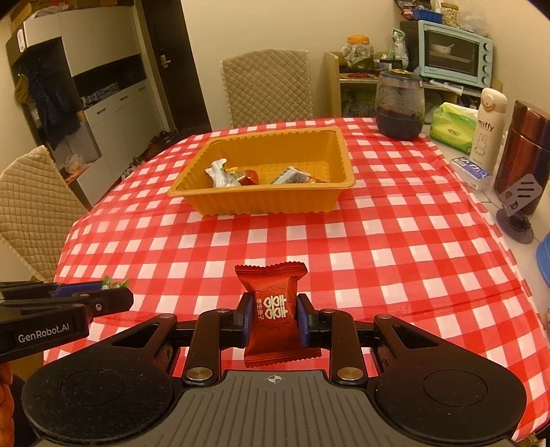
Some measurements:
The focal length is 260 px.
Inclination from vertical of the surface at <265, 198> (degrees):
16
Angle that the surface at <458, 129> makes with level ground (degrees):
66
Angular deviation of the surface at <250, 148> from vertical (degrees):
16
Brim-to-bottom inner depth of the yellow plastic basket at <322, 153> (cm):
6
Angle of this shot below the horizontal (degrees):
41
